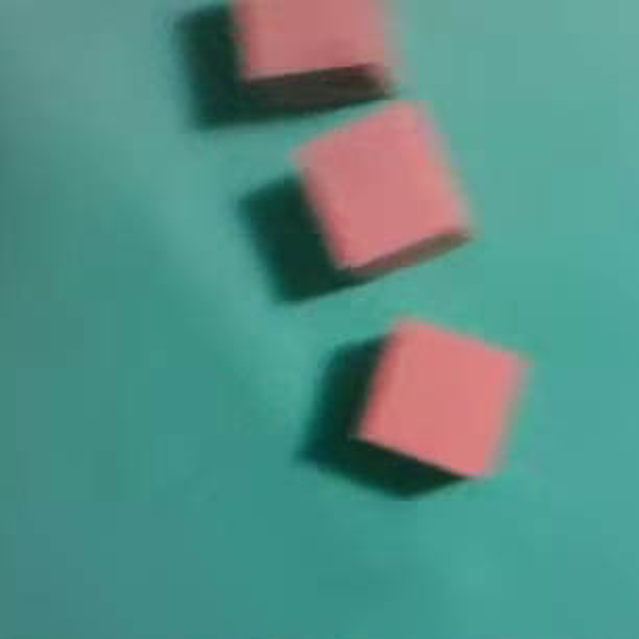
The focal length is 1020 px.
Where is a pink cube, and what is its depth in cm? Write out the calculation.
Pixel: (379, 176)
Endpoints: (355, 121), (410, 261)
Size in pixels = sqrt((410 - 355)^2 + (261 - 121)^2) = 150 px
Physical size: about 3.5 cm
Distance from the camera = focal length * physical size / size in pixels = 1020 * 3.5 / 150 = 23.8 cm
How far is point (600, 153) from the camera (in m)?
0.260
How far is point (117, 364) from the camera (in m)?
0.280
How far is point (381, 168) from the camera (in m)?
0.240
